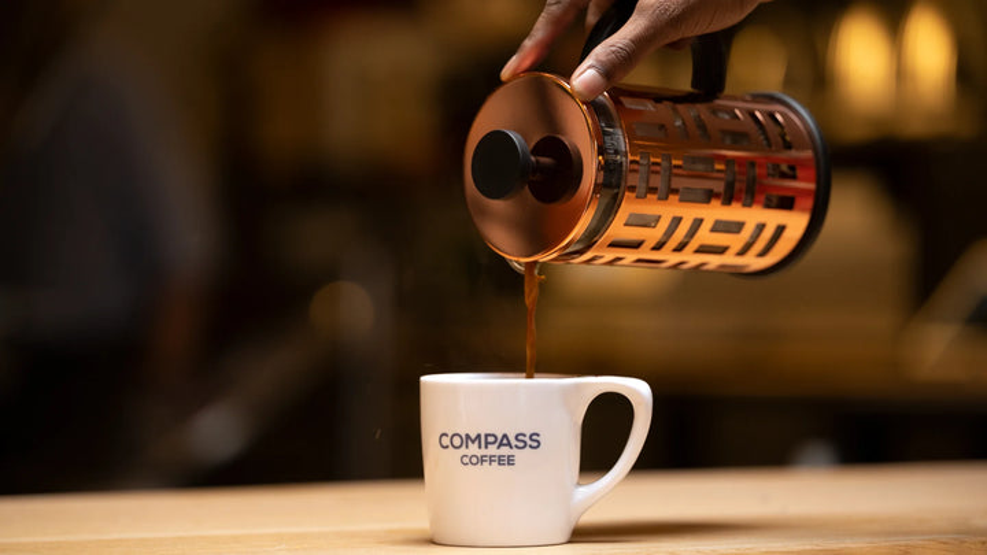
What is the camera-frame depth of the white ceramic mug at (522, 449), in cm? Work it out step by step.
Edges: (420, 430), (649, 430)
Physical size across the view ≈ 11.9 cm
Size in the image = 649 - 420 = 229 px
Focal length ≈ 2640 px
Distance from the camera = focal length × physical size / size in the image = 2640 × 11.9 / 229 = 137.2 cm
